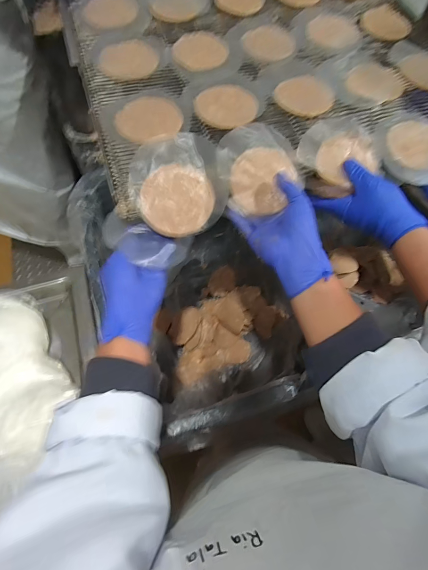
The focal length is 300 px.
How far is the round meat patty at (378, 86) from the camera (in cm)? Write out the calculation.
Edges: (348, 71), (401, 95)
Physical size ~ 9.0 cm
Size in pixels = sqrt((401 - 348)**2 + (95 - 71)**2) = 58 px
Depth = focal length * physical size / size in pixels = 300 * 9.0 / 58 = 46.6 cm
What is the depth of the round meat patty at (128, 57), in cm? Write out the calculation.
Edges: (97, 66), (159, 55)
Physical size ~ 9.8 cm
Size in pixels = sqrt((159 - 97)**2 + (66 - 55)**2) = 63 px
Depth = focal length * physical size / size in pixels = 300 * 9.8 / 63 = 46.7 cm
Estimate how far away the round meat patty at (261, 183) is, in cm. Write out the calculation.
Edges: (228, 181), (299, 181)
Physical size ~ 9.0 cm
Size in pixels = 299 - 228 = 71 px
Depth = focal length * physical size / size in pixels = 300 * 9.0 / 71 = 38.0 cm
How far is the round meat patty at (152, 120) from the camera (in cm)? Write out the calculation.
Edges: (114, 120), (183, 120)
Physical size ~ 9.5 cm
Size in pixels = 183 - 114 = 69 px
Depth = focal length * physical size / size in pixels = 300 * 9.5 / 69 = 41.3 cm
